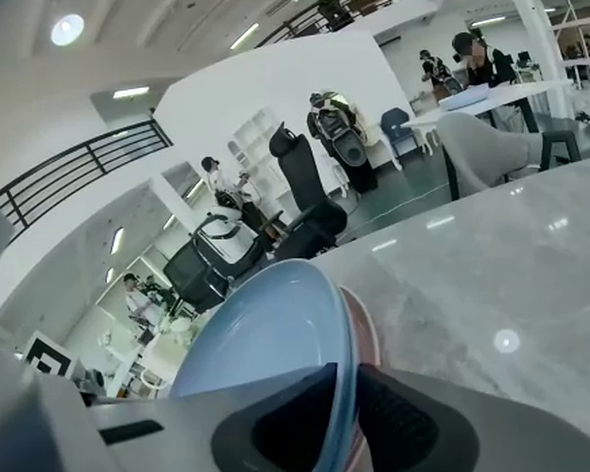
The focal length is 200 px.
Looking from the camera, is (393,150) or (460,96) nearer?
(460,96)

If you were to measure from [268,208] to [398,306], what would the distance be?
353.4 cm

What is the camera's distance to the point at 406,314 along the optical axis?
0.527 ft

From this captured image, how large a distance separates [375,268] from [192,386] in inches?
9.64

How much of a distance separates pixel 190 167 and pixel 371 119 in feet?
12.86

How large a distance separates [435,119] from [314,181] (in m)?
0.77

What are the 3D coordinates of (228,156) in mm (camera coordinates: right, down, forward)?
(-1250, -1455, 3764)

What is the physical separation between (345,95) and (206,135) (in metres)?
2.54

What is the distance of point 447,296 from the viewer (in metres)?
0.14

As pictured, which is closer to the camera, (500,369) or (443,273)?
(500,369)

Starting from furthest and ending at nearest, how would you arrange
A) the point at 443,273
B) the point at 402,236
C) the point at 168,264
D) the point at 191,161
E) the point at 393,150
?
the point at 191,161 > the point at 393,150 > the point at 168,264 > the point at 402,236 > the point at 443,273

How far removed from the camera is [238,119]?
3.39 meters

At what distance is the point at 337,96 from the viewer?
281.4 cm

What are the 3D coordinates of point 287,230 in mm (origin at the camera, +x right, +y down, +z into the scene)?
(-42, -31, 1169)

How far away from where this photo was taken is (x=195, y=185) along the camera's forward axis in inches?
214.00

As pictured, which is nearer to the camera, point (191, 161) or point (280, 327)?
point (280, 327)

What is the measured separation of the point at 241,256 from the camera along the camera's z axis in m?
3.41

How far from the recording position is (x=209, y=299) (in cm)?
190.7

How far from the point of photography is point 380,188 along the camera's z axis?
2.62 m

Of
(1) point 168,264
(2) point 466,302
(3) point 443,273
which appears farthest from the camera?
(1) point 168,264

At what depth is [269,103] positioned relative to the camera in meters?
3.13

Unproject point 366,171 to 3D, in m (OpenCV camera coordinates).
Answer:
(0.974, -0.954, 2.762)

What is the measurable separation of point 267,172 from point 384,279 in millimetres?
3705
